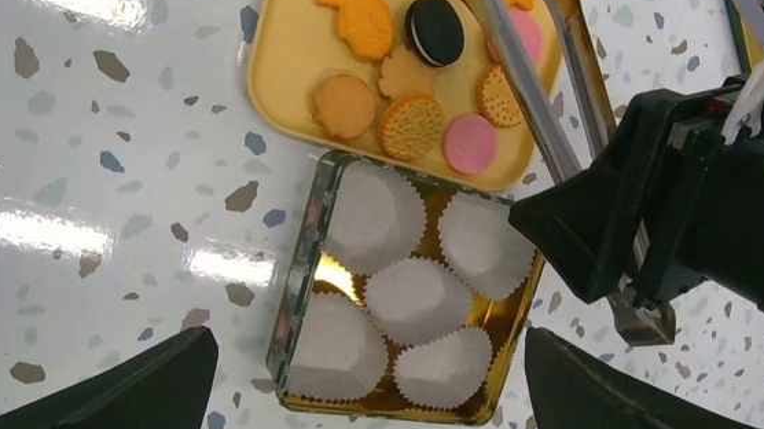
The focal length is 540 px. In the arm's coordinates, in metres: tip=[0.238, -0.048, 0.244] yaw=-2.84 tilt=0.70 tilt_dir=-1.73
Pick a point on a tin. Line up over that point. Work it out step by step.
Tin: at (298, 274)
Where the gripper would land: (257, 210)
Gap right in the image ≈ 0.021 m
Gap up in the image ≈ -0.038 m
Image right, in the arm's axes = (cos(yaw), sin(yaw)) = (cos(-2.84), sin(-2.84)) = (-0.955, -0.297)
Image up, in the arm's axes = (-sin(yaw), cos(yaw)) = (0.297, -0.955)
Move = gap right × image right + gap up × image up = 0.021 × (-0.955, -0.297) + (-0.038) × (0.297, -0.955) = (-0.031, 0.030) m
Target = tip + move = (0.238, -0.048) + (-0.031, 0.030) = (0.207, -0.018) m
Distance to move = √((-0.031)² + 0.030²) = 0.043 m
Lined up before the move (within 0.02 m)? 0.043 ≥ 0.02, so no
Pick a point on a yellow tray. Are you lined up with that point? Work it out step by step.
Yellow tray: at (286, 44)
Where the gripper would land: (257, 210)
Gap right in the image ≈ 0.023 m
Gap up in the image ≈ 0.106 m
Image right, in the arm's axes = (cos(yaw), sin(yaw)) = (cos(-2.84), sin(-2.84)) = (-0.955, -0.297)
Image up, in the arm's axes = (-sin(yaw), cos(yaw)) = (0.297, -0.955)
Move = gap right × image right + gap up × image up = 0.023 × (-0.955, -0.297) + 0.106 × (0.297, -0.955) = (0.010, -0.108) m
Target = tip + move = (0.238, -0.048) + (0.010, -0.108) = (0.248, -0.156) m
Distance to move = √(0.010² + (-0.108)²) = 0.108 m
Lined up (within 0.02 m)? 0.108 ≥ 0.02, so no
